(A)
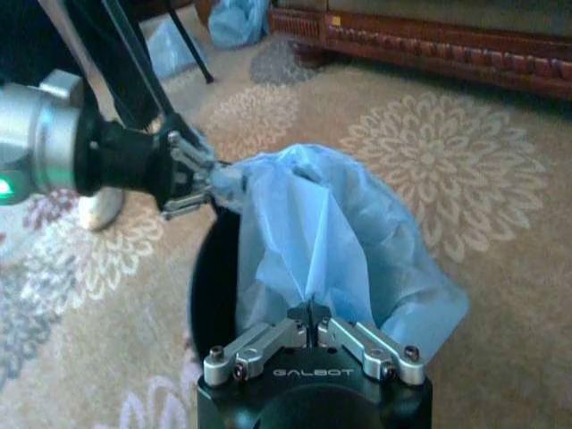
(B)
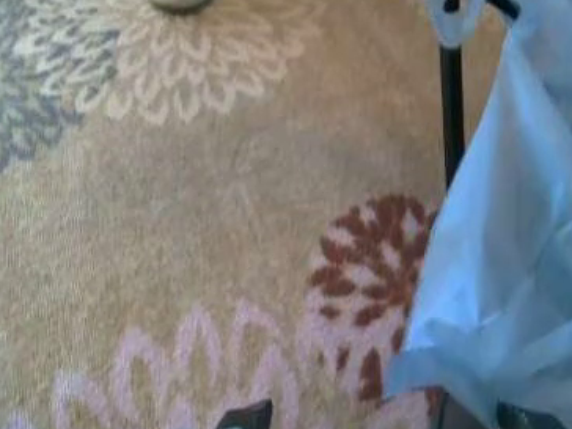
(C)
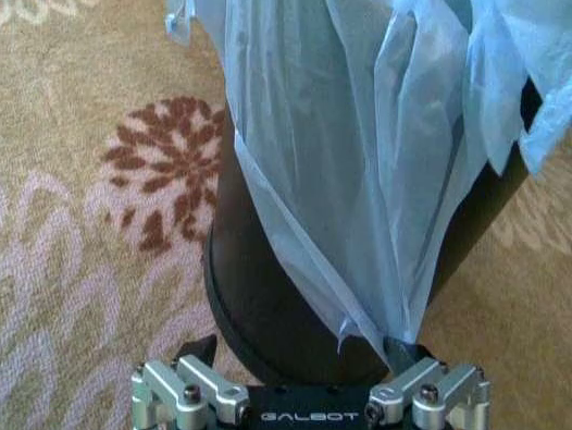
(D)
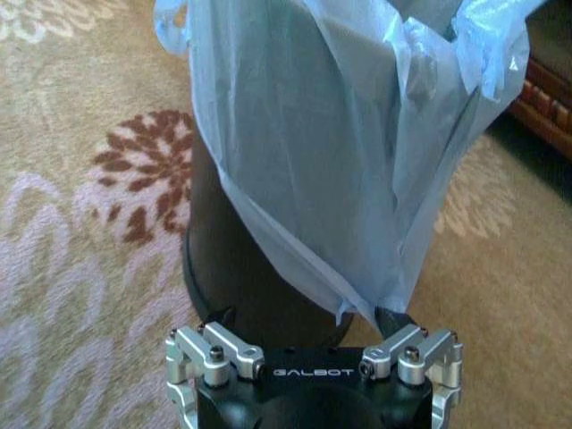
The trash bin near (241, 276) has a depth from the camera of 26.1 centimetres.
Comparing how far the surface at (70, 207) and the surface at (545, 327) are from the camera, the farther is the surface at (545, 327).
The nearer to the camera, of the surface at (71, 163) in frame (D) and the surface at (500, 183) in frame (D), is the surface at (71, 163) in frame (D).
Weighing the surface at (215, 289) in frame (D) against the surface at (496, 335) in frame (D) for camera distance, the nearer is the surface at (215, 289) in frame (D).
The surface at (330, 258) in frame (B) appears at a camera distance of 53.7 centimetres.
